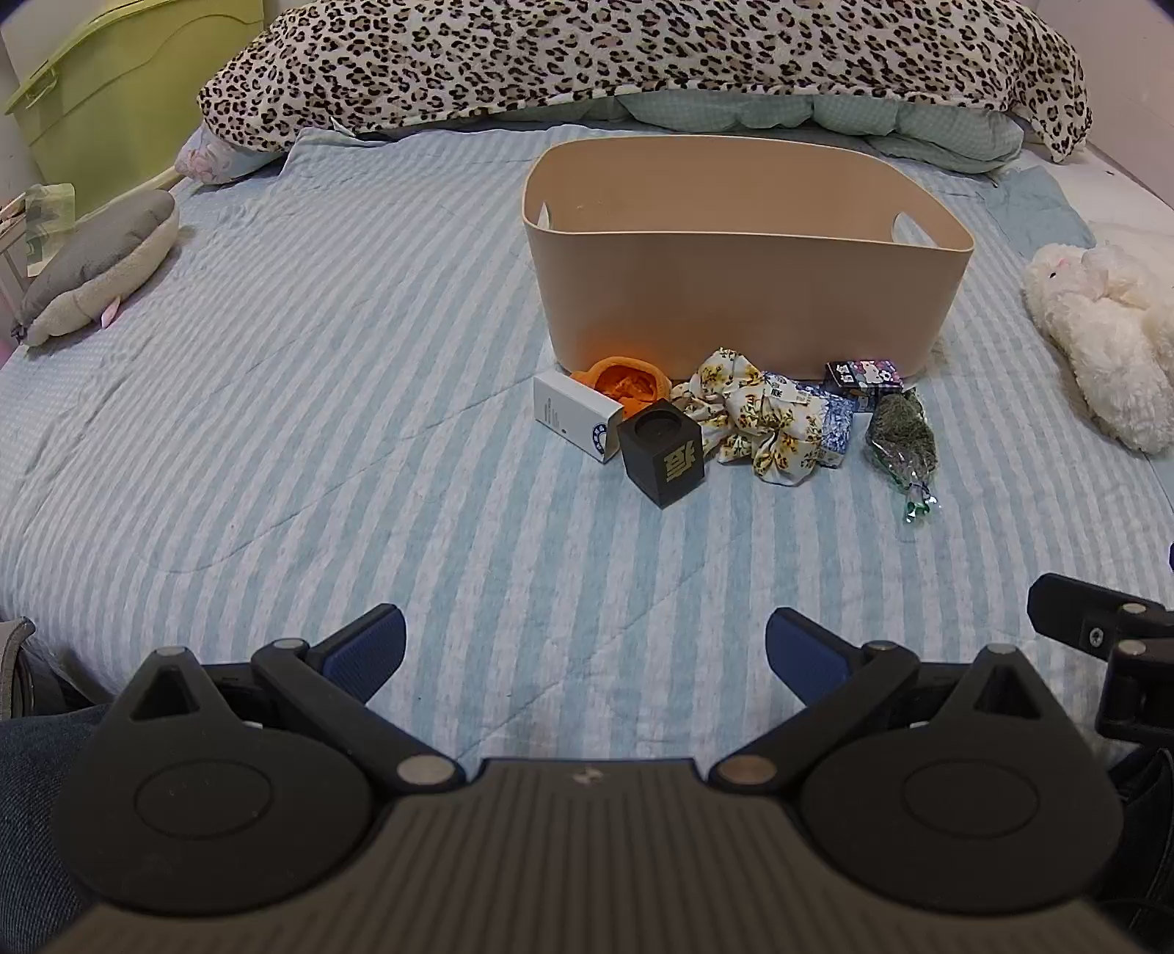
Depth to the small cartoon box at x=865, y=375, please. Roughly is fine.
32 centimetres

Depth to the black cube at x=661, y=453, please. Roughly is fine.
27 centimetres

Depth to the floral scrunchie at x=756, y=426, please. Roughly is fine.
29 centimetres

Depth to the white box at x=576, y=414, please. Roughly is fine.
31 centimetres

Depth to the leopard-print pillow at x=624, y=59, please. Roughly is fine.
61 centimetres

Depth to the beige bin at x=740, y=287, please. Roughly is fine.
29 centimetres

